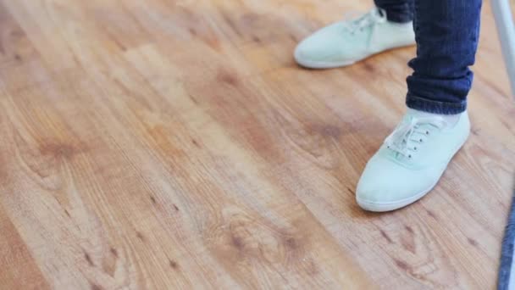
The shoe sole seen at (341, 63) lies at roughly 7 feet from the camera.
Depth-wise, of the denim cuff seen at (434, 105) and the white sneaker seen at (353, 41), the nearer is the denim cuff.
